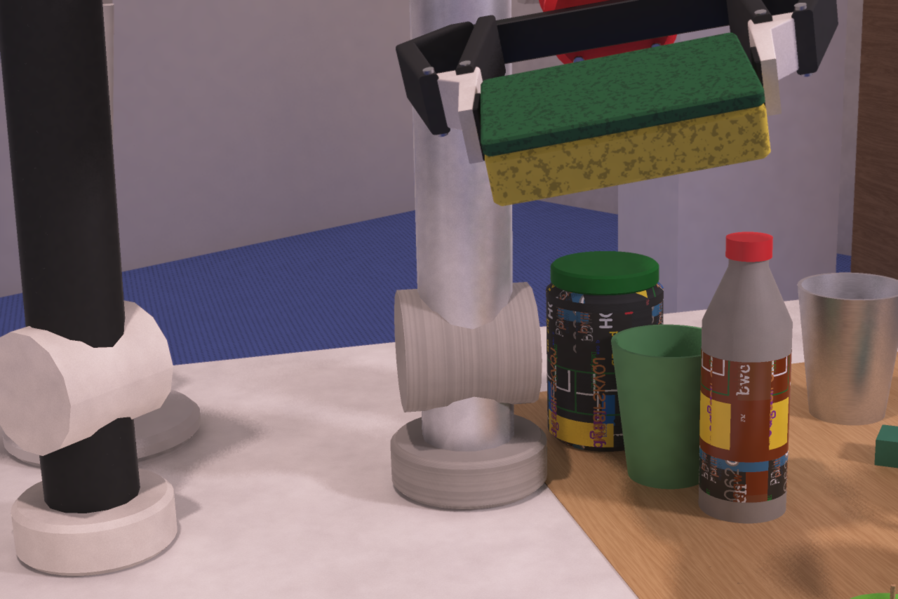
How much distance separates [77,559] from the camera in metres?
0.890

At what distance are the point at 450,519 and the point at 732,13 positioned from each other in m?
0.477

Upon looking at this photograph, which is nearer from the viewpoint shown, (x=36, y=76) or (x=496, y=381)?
(x=36, y=76)

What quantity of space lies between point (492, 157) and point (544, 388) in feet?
2.440

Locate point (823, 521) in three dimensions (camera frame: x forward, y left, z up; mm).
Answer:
(940, -250, -148)

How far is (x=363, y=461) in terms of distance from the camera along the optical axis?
106.9 centimetres

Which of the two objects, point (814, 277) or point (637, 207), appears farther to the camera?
point (637, 207)

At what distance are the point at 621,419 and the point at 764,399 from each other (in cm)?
12.6

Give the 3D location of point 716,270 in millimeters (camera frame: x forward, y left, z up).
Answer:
(3509, -665, 72)

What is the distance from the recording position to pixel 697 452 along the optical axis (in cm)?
99.3

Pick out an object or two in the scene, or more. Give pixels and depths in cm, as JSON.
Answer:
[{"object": "jar", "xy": [585, 335], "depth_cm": 104.4}]

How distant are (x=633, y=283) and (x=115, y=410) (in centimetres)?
38.5

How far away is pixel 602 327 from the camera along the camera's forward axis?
1.039m

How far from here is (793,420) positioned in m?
1.123

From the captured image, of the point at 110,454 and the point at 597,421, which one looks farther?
the point at 597,421

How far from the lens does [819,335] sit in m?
1.096

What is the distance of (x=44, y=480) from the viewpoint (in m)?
0.915

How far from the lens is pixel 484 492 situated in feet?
3.180
